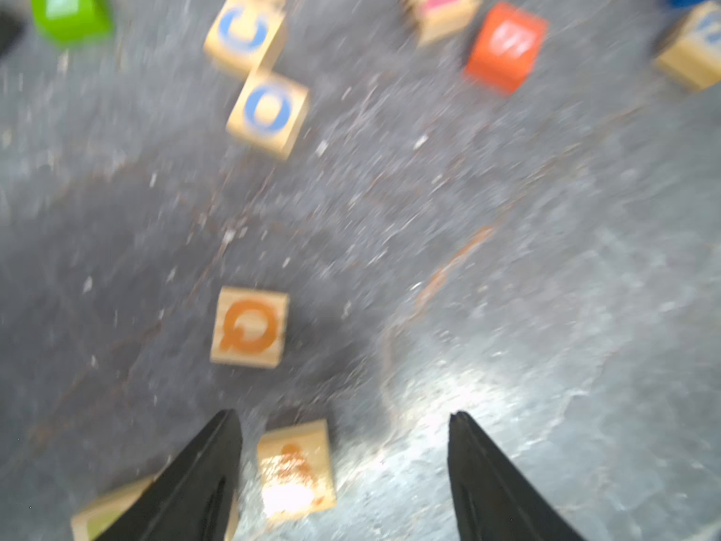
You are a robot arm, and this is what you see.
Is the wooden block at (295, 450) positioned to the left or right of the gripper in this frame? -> left
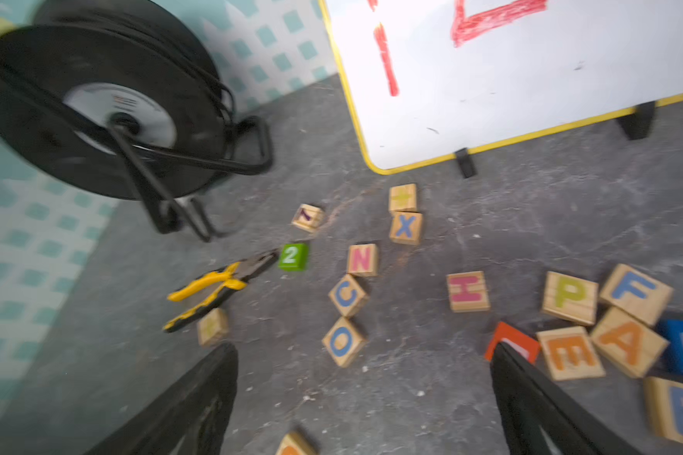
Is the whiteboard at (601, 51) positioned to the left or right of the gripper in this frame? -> right
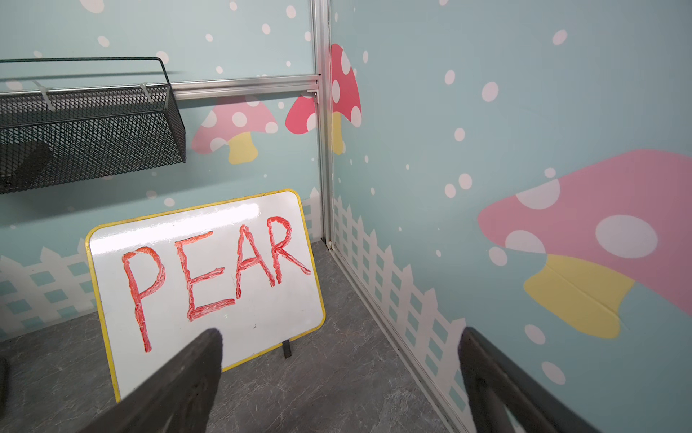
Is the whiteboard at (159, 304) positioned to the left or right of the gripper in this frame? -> left
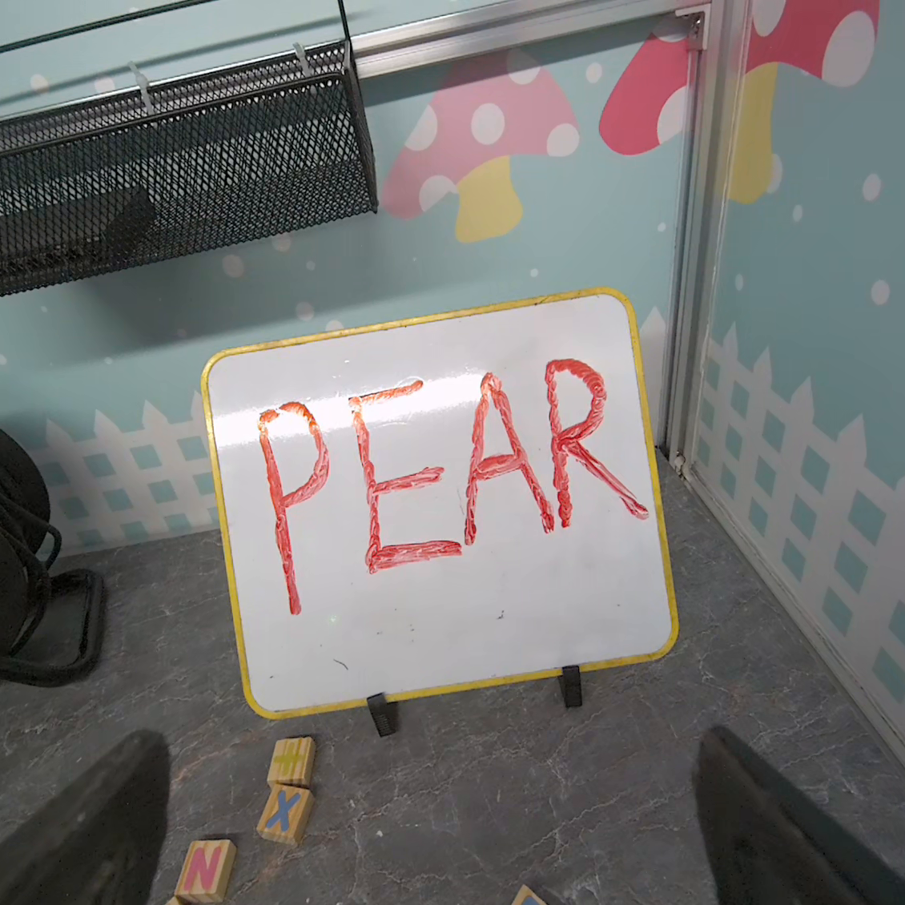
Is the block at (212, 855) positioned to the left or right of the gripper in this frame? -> left
